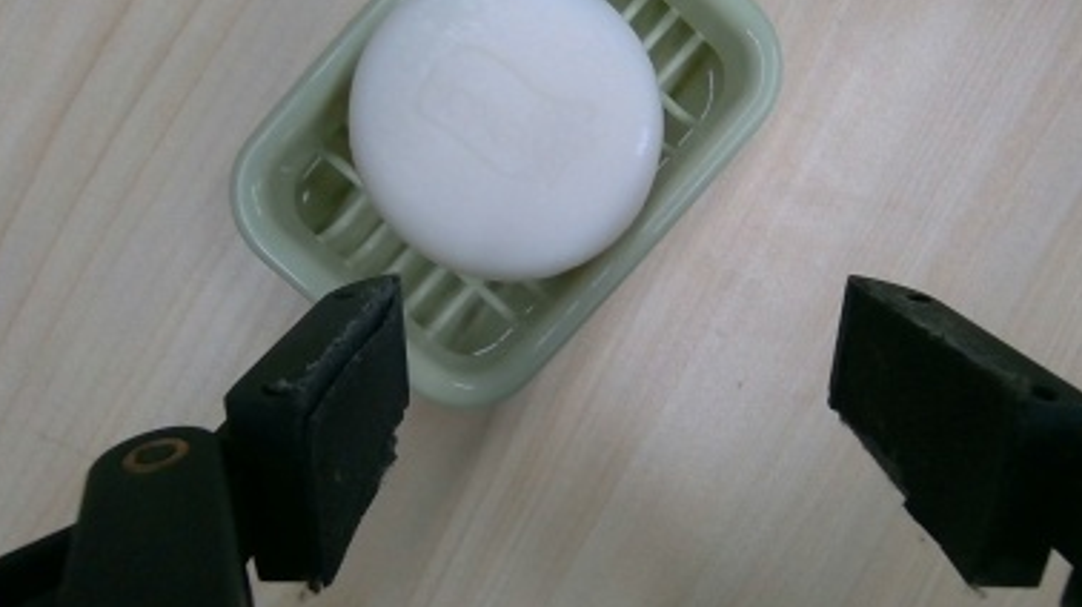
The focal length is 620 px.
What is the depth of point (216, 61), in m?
0.17
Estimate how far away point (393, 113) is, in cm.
12.2
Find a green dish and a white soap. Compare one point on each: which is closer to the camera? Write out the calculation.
Green dish: at (728, 90), depth ~ 15.5 cm
White soap: at (505, 115), depth ~ 12.3 cm
Comparison: 12.3 < 15.5
Closer to the camera: white soap
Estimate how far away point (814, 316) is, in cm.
18.5
